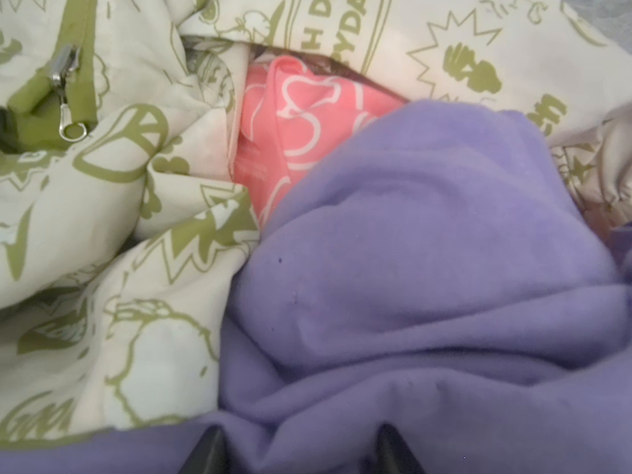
Give me the depth of pixel (320, 452). I need it in millimeters.
84mm
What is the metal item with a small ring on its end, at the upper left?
A zipper pull
What is the Euclidean distance between pixel (503, 45) and the lilac cloth at (445, 262), in millimeters?
94mm
I'd like to know the distance between pixel (142, 41) and pixel (450, 264). I need it in millimeters.
146mm
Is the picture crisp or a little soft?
A little soft and blurry
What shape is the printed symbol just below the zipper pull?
A peace sign in a circle
which one is more distant pixel (307, 136) or the lilac cloth at (445, 262)
pixel (307, 136)
